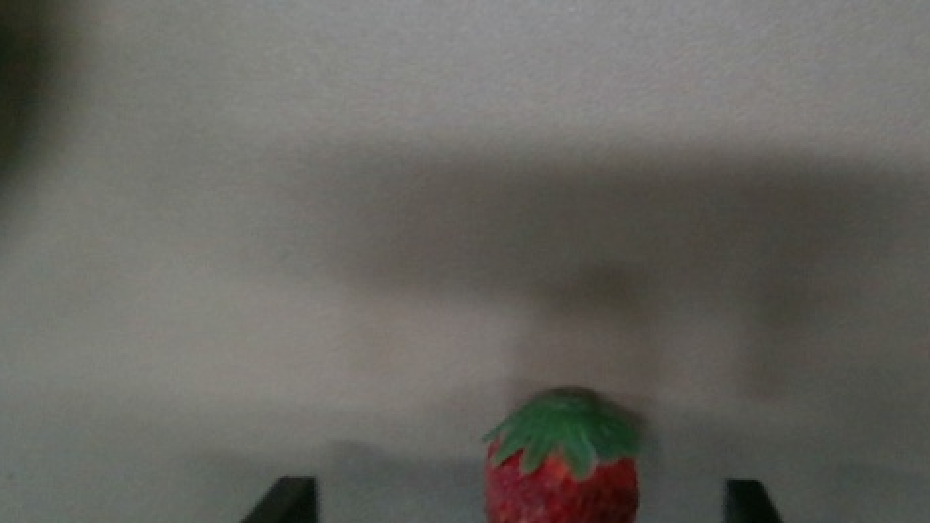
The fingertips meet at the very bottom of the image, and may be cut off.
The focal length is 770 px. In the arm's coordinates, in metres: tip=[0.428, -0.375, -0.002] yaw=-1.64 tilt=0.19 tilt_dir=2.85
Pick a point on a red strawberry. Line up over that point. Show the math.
Red strawberry: at (559, 470)
Going straight down, the gripper lands at: (520, 503)
Offset right in the image ≈ 0.010 m
Offset up in the image ≈ 0.020 m
Image right, in the arm's axes = (cos(yaw), sin(yaw)) = (cos(-1.64), sin(-1.64)) = (-0.069, -0.998)
Image up, in the arm's axes = (-sin(yaw), cos(yaw)) = (0.998, -0.069)
Move = offset right × image right + offset up × image up = 0.010 × (-0.069, -0.998) + 0.020 × (0.998, -0.069) = (0.019, -0.011) m
Goal = tip + move = (0.428, -0.375) + (0.019, -0.011) = (0.447, -0.386) m
Length of the move = √(0.019² + (-0.011)²) = 0.022 m
Lined up to begin with (within 0.02 m)? 0.022 ≥ 0.02, so no
